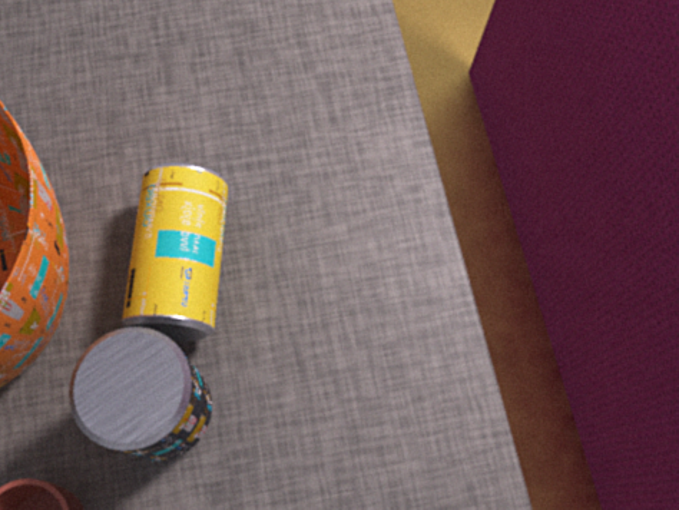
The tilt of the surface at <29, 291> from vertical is 4 degrees.
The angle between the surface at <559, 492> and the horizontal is 0 degrees.
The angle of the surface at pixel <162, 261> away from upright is 85 degrees.
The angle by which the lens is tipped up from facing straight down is 19 degrees.
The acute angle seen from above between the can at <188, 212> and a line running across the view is 88 degrees.
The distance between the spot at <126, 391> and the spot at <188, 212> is 14 centimeters.
